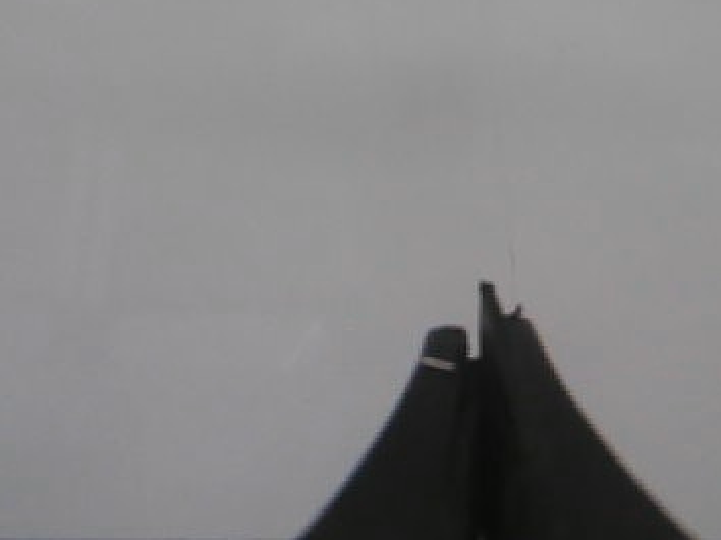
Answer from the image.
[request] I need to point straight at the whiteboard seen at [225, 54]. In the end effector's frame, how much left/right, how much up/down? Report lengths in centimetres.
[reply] Left 10.0 centimetres, down 4.1 centimetres
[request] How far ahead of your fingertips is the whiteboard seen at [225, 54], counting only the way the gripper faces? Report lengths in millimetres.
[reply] 281 millimetres
